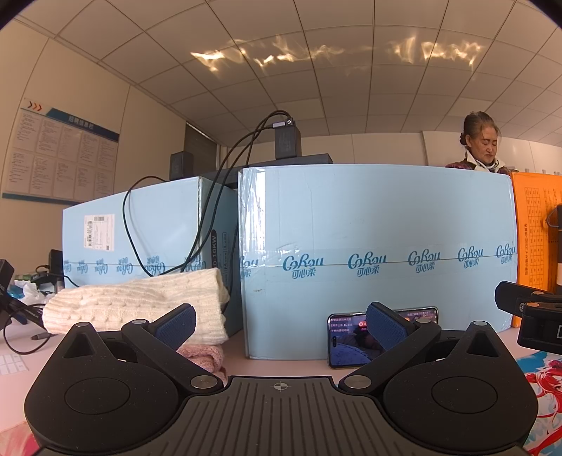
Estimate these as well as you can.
Operator: What is the direct line distance between the point at <207, 354> and the pale blue boxes at <379, 260> (metres)?
Robot: 0.25 metres
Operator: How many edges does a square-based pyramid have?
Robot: Eight edges
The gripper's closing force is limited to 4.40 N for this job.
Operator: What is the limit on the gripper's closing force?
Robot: 4.40 N
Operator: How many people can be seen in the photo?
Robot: One person
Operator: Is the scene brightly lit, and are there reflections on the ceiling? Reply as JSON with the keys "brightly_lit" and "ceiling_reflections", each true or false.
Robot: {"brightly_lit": true, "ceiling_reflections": true}
Operator: Is the distance from the camera to the pale blue boxes at <379, 260> greater than the distance to the folded cream knit sweater at <140, 301>? Write 1 for yes and 0 for no.
Robot: 1
Operator: Looking at this photo, what's the depth of pixel <215, 144> (metres)?
Robot: 4.18 metres
Operator: Could you estimate how far the point at <207, 354> is from the camera (metres)?
Robot: 0.25 metres
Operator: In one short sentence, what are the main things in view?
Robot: Shiny pale blue blocks, a folded cream cloth, black cables, a person at the back and a black gripper in front.
